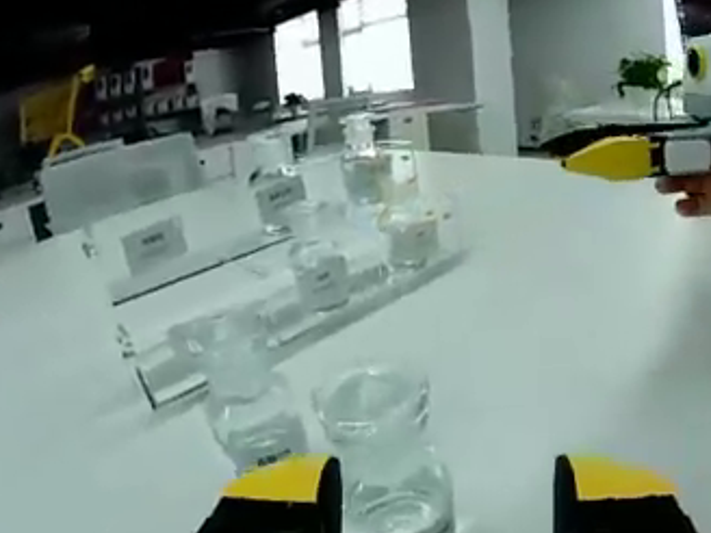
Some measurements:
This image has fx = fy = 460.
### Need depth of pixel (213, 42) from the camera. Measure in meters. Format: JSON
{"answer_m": 5.488}

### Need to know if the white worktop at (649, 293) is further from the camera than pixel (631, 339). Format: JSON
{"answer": true}

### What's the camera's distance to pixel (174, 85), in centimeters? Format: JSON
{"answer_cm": 541.3}

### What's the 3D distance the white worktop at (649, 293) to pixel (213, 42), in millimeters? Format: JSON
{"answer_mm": 6377}

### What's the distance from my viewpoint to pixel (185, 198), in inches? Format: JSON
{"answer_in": 43.7}

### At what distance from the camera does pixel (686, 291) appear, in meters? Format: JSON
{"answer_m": 0.316}

